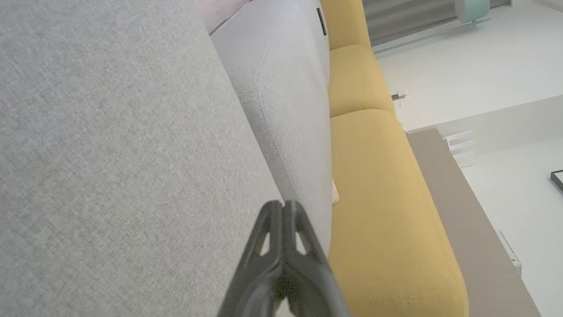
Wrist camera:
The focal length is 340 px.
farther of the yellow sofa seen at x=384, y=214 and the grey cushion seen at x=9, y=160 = yellow sofa
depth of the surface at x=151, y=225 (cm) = 19.8
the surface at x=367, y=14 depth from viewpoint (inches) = 141.7
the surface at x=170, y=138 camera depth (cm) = 23.7
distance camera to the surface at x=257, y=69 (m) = 0.702
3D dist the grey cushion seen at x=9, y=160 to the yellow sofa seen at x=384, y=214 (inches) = 41.0
